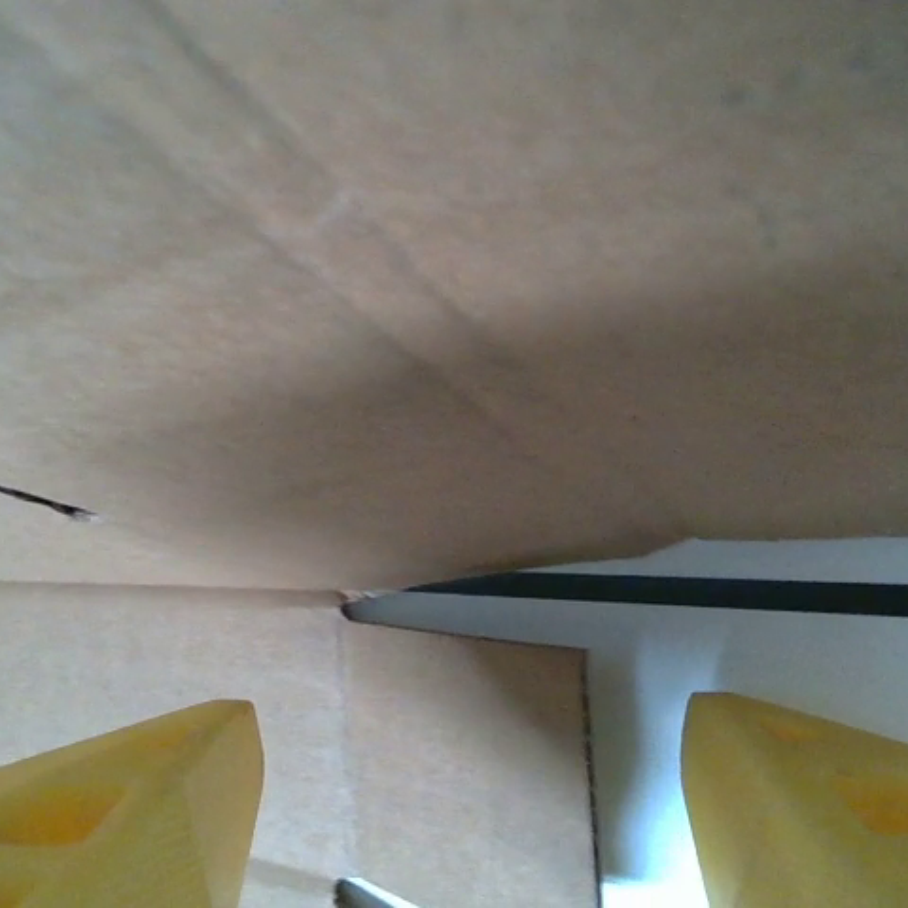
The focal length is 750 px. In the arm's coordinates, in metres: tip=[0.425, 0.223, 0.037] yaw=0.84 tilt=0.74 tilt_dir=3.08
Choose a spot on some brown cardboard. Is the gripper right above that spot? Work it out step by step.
Brown cardboard: at (426, 774)
Where the gripper would land: (547, 698)
Gap right in the image ≈ -0.023 m
Gap up in the image ≈ -0.015 m
Image right, in the arm's axes = (cos(yaw), sin(yaw)) = (cos(0.84), sin(0.84)) = (0.667, 0.745)
Image up, in the arm's axes = (-sin(yaw), cos(yaw)) = (-0.745, 0.667)
Move = gap right * image right + gap up * image up = -0.023 * (0.667, 0.745) + (-0.015) * (-0.745, 0.667) = (-0.004, -0.027) m
New position = tip + move = (0.425, 0.223) + (-0.004, -0.027) = (0.421, 0.196) m
Length of the move = sqrt((-0.004)^2 + (-0.027)^2) = 0.027 m
Lined up (within 0.02 m)? 0.027 >= 0.02, so no
